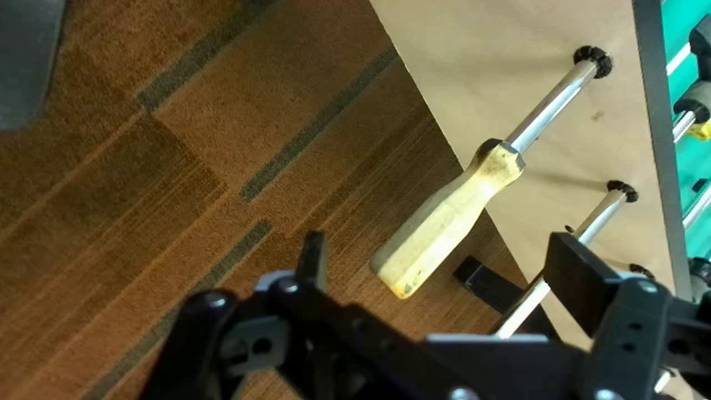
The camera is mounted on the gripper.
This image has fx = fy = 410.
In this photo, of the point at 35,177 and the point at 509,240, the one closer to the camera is the point at 509,240.
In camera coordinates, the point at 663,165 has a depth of thirty-four centimetres.
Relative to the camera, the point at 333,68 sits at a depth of one hundred nine centimetres.
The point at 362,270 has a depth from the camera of one hundred forty centimetres.
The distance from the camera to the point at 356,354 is eight centimetres.
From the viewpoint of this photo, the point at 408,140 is one hundred thirty centimetres away.
